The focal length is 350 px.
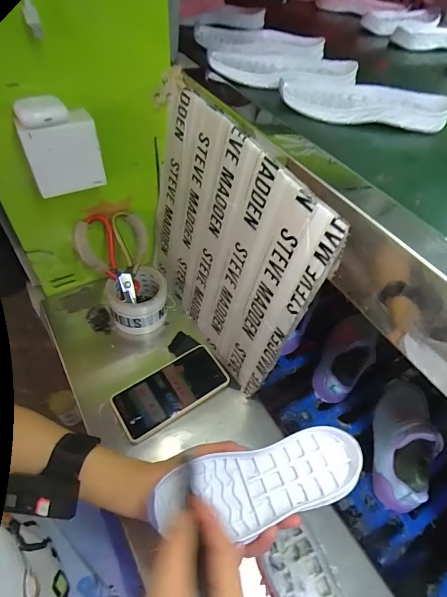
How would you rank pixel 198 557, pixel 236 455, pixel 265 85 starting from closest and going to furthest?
pixel 198 557, pixel 236 455, pixel 265 85

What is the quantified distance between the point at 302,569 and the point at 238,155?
0.483m

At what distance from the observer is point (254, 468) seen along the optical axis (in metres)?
0.361

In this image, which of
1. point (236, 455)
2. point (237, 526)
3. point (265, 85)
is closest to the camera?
point (237, 526)

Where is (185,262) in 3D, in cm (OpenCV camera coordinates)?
(-6.6, -6.2, 59.6)

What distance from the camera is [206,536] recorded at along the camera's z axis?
26.0 centimetres

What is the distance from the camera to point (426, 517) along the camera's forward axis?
0.500 meters

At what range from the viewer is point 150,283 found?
629mm

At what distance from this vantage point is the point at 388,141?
0.428m

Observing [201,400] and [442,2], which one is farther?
[442,2]

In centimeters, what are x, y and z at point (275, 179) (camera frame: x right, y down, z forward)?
(5.5, -12.5, 36.9)

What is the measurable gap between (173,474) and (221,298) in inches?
9.84

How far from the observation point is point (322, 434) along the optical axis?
0.373 m

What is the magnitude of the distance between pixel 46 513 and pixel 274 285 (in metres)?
0.319

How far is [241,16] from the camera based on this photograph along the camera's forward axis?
2.110 ft

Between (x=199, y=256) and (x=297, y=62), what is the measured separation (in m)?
0.322

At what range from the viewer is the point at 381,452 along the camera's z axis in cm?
50.6

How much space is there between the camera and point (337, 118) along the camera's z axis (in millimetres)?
435

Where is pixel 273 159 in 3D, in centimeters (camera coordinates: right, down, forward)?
(5.2, -14.5, 36.7)

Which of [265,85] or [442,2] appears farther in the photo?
[442,2]

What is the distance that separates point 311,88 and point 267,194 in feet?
0.640

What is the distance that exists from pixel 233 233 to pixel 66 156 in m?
0.227

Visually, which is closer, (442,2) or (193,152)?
(193,152)
